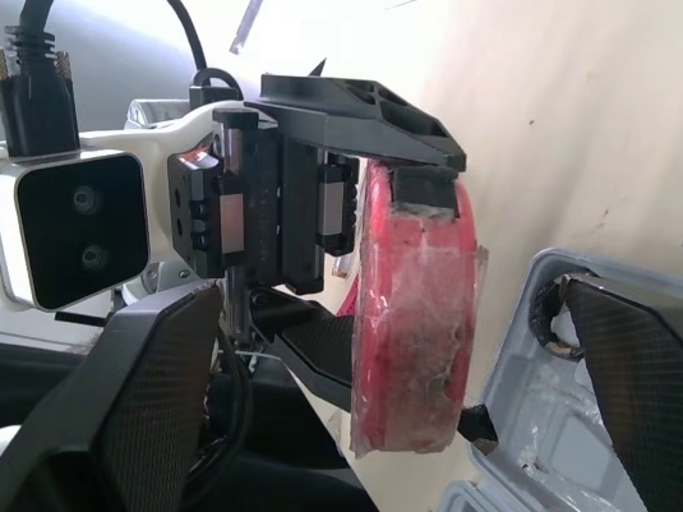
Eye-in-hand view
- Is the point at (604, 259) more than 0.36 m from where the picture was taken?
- no
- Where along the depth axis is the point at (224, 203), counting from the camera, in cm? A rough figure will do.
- 16 cm
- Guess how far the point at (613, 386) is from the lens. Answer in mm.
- 83 mm
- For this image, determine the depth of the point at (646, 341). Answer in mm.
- 73 mm
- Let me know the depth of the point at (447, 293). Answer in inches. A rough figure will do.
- 3 in
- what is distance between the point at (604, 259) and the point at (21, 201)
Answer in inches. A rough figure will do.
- 9 in
